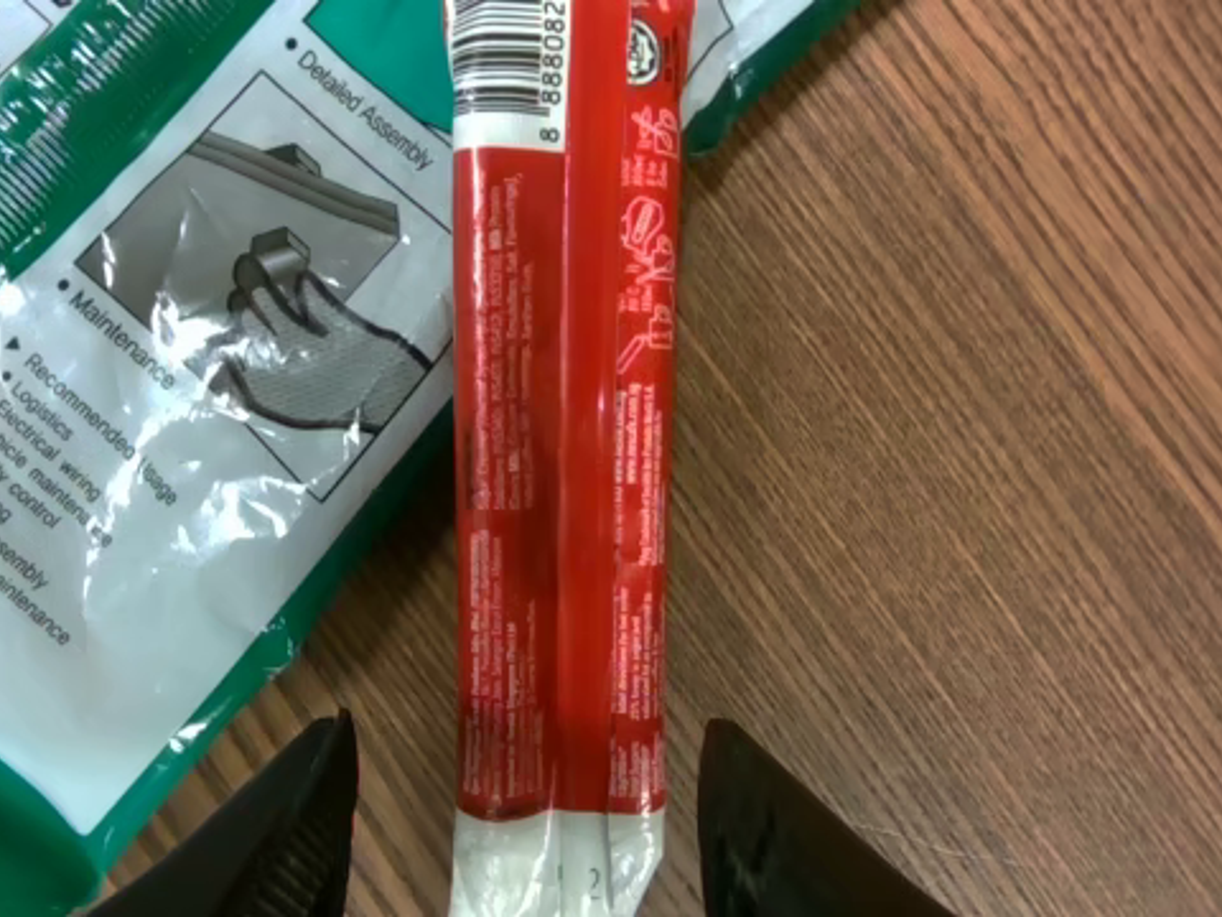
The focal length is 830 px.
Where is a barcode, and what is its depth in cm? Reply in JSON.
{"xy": [502, 98], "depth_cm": 9.5}
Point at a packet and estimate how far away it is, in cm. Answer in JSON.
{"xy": [85, 398], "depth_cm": 11.3}
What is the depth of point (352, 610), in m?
0.12
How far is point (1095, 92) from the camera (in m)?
0.12
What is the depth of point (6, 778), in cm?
11.2
